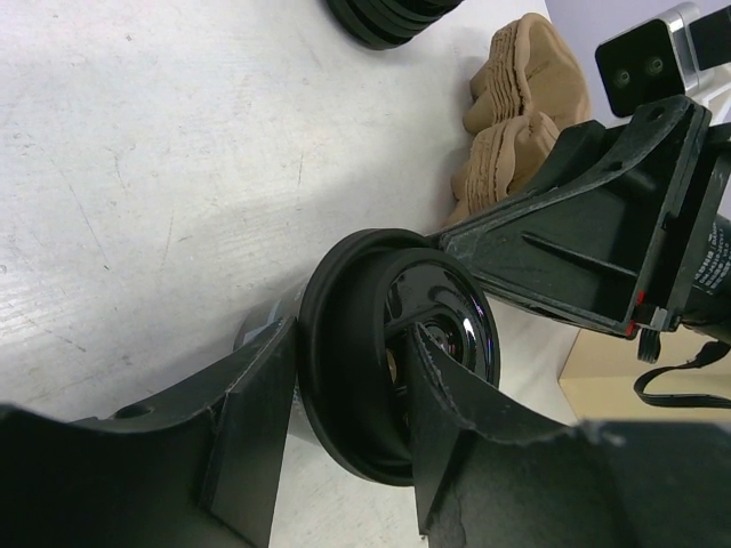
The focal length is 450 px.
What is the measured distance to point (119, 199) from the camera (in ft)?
0.617

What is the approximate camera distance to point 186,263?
20.2cm

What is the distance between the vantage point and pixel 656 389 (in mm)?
344

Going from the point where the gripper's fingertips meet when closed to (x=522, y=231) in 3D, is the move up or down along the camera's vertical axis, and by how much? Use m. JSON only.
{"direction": "up", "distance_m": 0.036}

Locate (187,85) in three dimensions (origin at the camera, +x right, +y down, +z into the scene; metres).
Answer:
(-0.085, -0.094, 0.216)

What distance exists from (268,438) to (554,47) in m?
0.362

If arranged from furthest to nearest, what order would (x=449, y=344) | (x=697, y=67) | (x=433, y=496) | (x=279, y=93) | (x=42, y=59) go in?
(x=279, y=93) > (x=697, y=67) > (x=42, y=59) > (x=449, y=344) > (x=433, y=496)

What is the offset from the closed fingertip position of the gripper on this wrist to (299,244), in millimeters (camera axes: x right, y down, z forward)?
(-29, -36, 93)

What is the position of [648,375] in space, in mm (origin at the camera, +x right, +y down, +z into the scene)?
(222, 74, 346)

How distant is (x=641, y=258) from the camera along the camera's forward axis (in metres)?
0.175

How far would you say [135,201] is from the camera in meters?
0.192

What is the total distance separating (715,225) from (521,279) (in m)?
0.087

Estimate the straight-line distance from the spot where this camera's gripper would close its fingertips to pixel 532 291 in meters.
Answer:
0.077

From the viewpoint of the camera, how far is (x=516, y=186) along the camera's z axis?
33.3 cm

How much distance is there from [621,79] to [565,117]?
5.14 inches

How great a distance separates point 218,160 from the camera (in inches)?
8.66

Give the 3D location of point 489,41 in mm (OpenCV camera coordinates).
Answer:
(114, -215, 403)

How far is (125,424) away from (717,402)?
1.291 ft

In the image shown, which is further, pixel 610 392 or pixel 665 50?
pixel 610 392

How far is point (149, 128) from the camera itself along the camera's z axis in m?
0.200

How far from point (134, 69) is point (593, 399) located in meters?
0.412

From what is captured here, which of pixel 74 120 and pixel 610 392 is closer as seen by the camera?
pixel 74 120

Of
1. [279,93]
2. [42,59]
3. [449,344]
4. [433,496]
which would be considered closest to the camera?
[433,496]

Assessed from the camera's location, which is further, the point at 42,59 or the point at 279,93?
the point at 279,93

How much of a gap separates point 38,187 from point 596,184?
214mm

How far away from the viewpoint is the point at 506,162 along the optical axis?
0.900 feet

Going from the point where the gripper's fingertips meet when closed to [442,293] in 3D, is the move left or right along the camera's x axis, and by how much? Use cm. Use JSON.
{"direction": "right", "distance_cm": 3.2}
